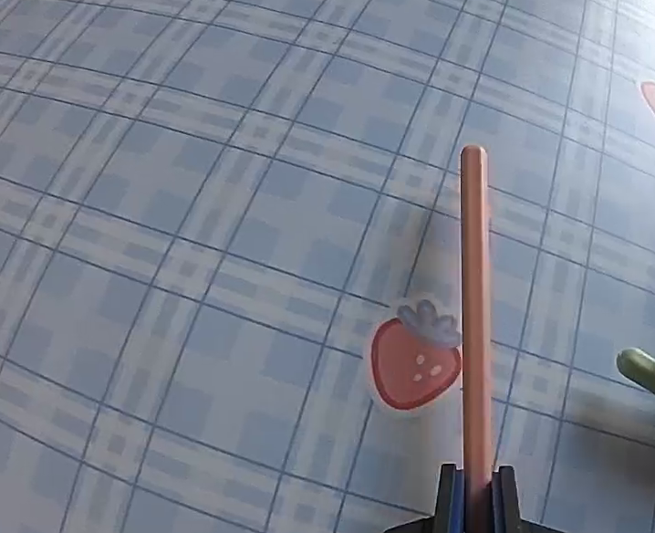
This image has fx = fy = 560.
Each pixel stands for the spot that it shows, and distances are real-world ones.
The straight-line distance between pixel <214, 117> and pixel <145, 157> is one inch.
Measured from the camera, pixel <557, 7> is nine inches away.
From where the picture was taken, pixel <29, 154> is about seven inches away.
